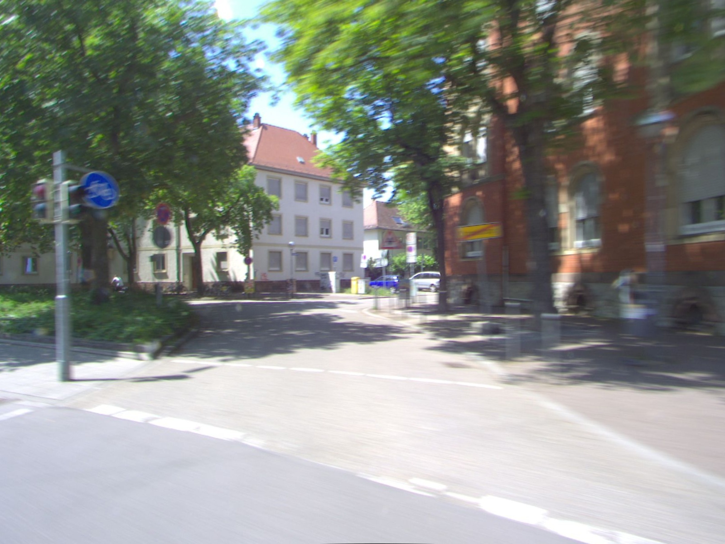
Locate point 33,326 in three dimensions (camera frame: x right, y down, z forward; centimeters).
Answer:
(-786, 126, 1086)

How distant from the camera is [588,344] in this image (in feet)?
28.3

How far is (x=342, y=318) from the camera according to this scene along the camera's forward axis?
1653 centimetres

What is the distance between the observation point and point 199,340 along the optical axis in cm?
1140

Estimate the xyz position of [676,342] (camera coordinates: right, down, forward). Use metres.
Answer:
(6.17, 1.34, 8.55)

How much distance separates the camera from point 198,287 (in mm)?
34952

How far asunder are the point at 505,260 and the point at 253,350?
39.4 feet

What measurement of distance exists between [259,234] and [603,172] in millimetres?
28924

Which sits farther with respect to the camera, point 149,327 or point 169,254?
point 169,254

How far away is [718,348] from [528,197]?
4.77m

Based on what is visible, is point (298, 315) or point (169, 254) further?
point (169, 254)

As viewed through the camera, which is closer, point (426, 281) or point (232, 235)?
point (232, 235)

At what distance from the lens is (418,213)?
46180mm

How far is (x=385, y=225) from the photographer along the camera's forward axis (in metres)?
53.7

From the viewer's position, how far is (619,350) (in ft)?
26.0

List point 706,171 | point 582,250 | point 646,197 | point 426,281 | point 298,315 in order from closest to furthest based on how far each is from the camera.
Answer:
point 706,171 → point 646,197 → point 582,250 → point 298,315 → point 426,281

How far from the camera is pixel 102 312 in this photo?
1088 cm

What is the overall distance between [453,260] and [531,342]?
40.7 feet

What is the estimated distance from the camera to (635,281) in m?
11.5

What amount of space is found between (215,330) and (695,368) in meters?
11.6

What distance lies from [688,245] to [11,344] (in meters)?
15.7

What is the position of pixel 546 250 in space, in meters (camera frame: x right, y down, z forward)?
(4.38, -0.50, 10.46)

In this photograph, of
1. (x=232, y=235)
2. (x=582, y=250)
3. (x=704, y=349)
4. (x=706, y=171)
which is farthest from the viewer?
(x=232, y=235)
